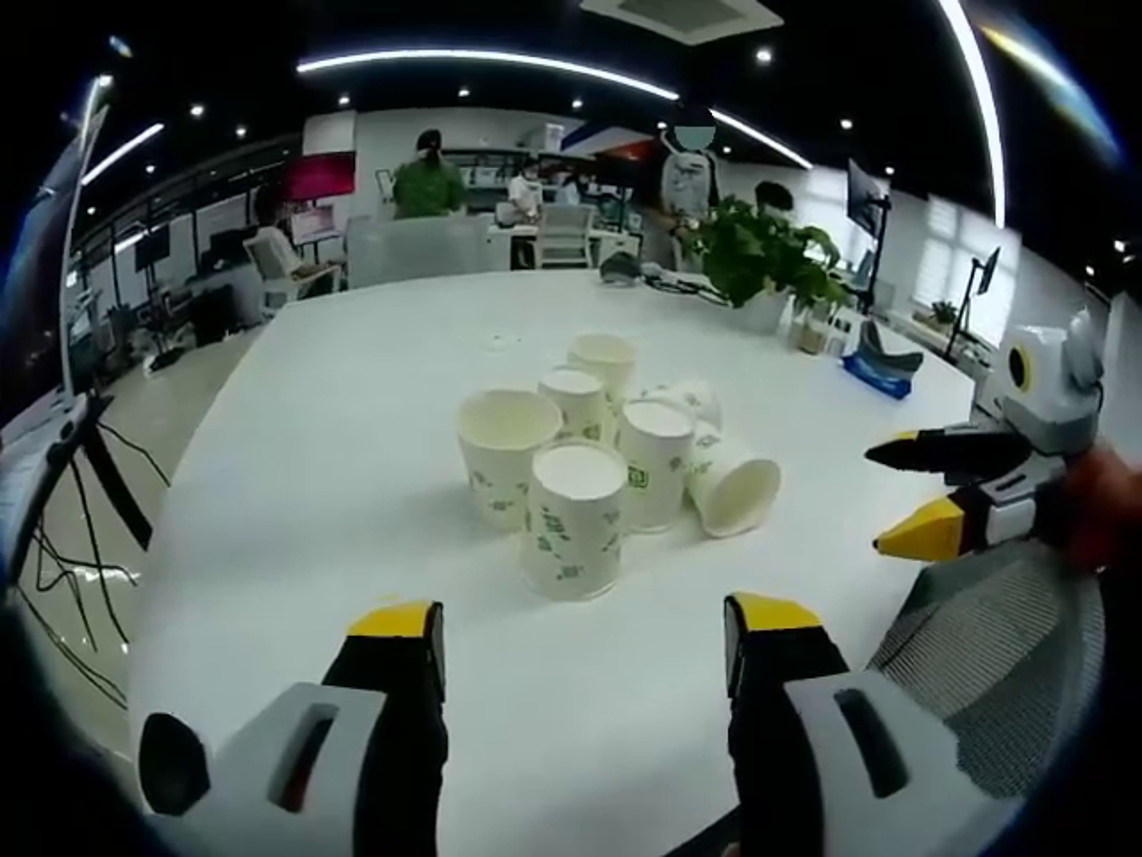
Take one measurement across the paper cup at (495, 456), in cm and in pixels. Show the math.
Real span ~ 8.7 cm
Edges: (477, 503), (521, 392)
Apparent span = sqrt((521 - 477)**2 + (503 - 392)**2) = 119 px
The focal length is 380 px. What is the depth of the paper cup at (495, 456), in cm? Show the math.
Distance = focal length * real span / apparent span = 380 * 8.7 / 119 = 27.8 cm
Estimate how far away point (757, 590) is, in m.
0.24
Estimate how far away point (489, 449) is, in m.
0.22
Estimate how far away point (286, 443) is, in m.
0.32
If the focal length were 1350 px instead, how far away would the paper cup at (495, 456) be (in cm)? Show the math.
Distance = focal length * real span / apparent span = 1350 * 8.7 / 119 = 98.7 cm
